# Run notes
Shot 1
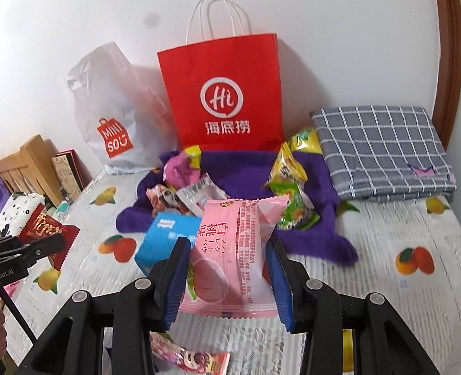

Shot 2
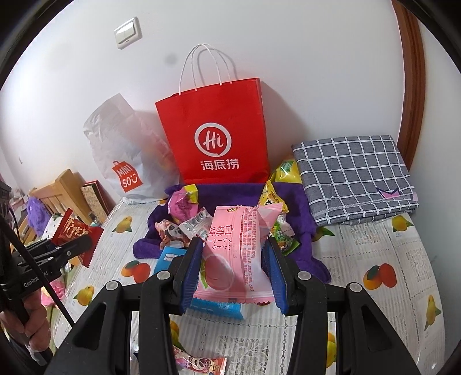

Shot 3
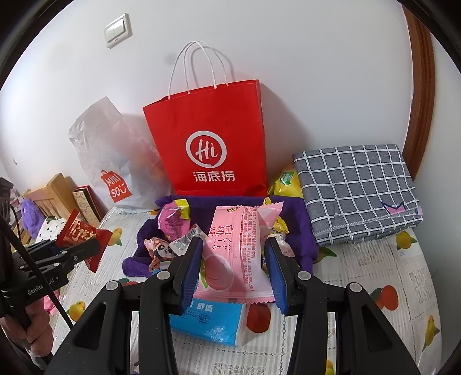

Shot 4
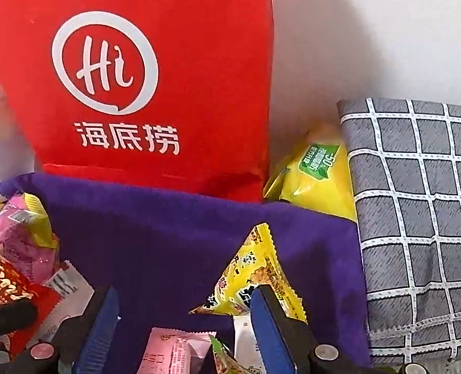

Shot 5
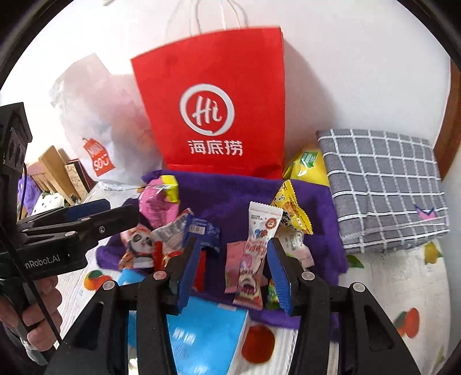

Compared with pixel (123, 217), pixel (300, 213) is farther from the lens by 8.9 cm.
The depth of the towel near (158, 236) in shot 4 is 27.2 cm.
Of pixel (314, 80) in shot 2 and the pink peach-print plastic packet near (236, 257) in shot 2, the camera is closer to the pink peach-print plastic packet near (236, 257) in shot 2.
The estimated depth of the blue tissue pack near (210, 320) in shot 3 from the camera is 18.3 cm.
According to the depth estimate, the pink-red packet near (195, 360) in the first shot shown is 16.9 cm from the camera.
